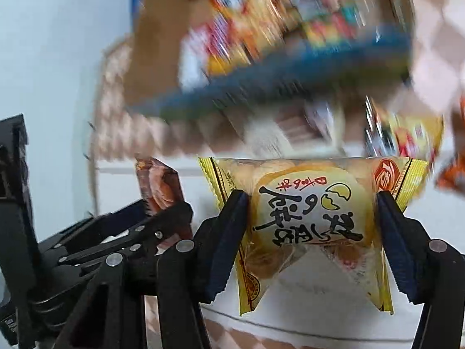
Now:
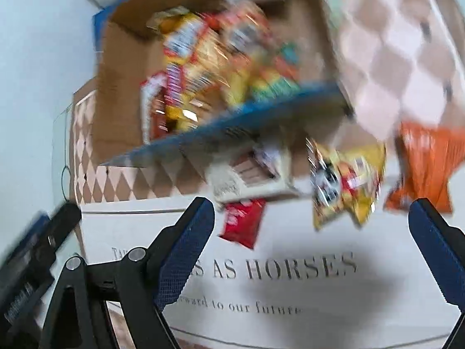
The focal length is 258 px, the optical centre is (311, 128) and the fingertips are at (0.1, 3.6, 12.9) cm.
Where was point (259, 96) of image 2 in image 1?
[315, 49]
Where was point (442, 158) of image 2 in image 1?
out of view
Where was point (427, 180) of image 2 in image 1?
out of view
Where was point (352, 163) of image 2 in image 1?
[411, 131]
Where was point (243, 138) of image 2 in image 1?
[293, 93]
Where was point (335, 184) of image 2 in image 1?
[391, 151]
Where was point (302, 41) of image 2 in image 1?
[364, 2]
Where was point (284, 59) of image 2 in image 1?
[343, 18]
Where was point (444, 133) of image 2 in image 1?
out of view
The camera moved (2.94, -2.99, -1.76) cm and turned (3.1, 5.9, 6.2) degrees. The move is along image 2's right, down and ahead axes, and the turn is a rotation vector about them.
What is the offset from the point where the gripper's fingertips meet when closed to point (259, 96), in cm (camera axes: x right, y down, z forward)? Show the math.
In image 1: (315, 49)
Lens distortion: small
Corrected for the turn = (315, 49) rotated by (-3.1, -5.9, -6.2) degrees = (281, 65)
Parallax in y = 65 - 96 = -31 px
Pixels from centre = 65 - 128 = -63 px
Depth = (focal length * move down - pixels from centre * move ahead) / parallax = (258 * (-2.99) - (-63) * (-1.76)) / (-31) = (-771.42 - 110.88) / (-31) = -882.3 / (-31) = 28.5 cm
Right of the camera: about -5.9 cm
Down from the camera: about -3.5 cm
Offset = (right, down, depth) - fingertips = (-5.9, -3.5, 28.5) - (0.1, 3.6, 12.9) = (-6.0, -7.1, 15.6) cm
Would the fingertips close on that exact spot? no
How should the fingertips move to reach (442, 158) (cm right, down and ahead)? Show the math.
In image 1: out of view, so can't triangulate
Depth: about 24.1 cm
Right of the camera: about 13.6 cm
Down from the camera: about 3.1 cm
Offset = (right, down, depth) - fingertips = (13.6, 3.1, 24.1) - (0.1, 3.6, 12.9) = (13.5, -0.5, 11.2) cm
Would the fingertips close on that exact spot? no
